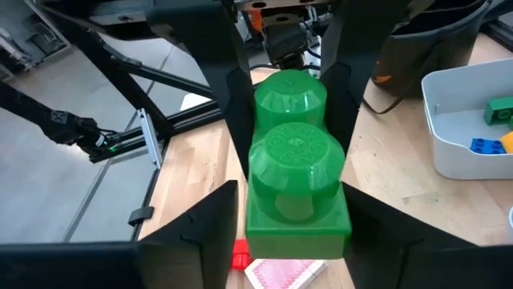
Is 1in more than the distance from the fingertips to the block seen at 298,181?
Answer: no
